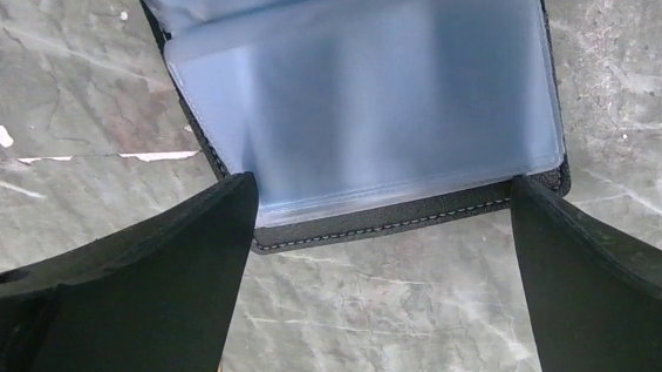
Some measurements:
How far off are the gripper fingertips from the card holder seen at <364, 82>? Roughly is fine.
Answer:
That's about 3 centimetres.
